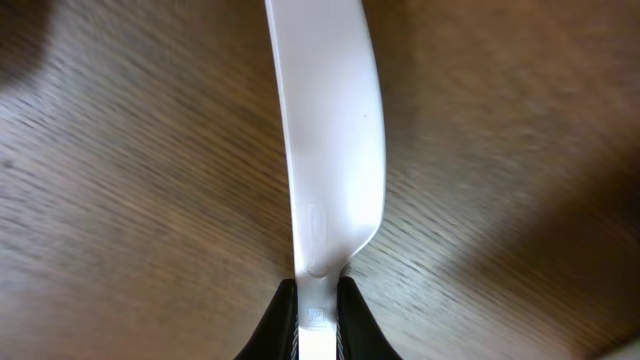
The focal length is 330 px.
Which one's nearer, the surface at (147, 26) or the surface at (323, 217)? The surface at (147, 26)
Calculate the distance from the surface at (522, 164) to the surface at (199, 130). 8.0 centimetres
farther from camera: the surface at (616, 40) than the surface at (483, 237)? No
Tell me the distance from the camera to the surface at (199, 130). 7.6 centimetres
